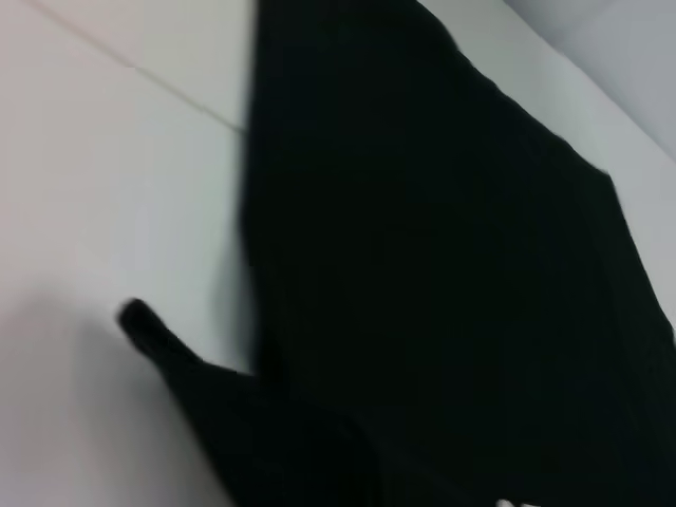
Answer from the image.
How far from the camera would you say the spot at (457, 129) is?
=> 0.538m.
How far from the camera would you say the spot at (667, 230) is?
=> 0.817m.
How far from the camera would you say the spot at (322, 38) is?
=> 0.465m.
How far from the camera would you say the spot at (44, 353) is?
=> 0.221m.
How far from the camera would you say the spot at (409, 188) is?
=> 0.437m.
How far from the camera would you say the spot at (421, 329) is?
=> 0.366m.
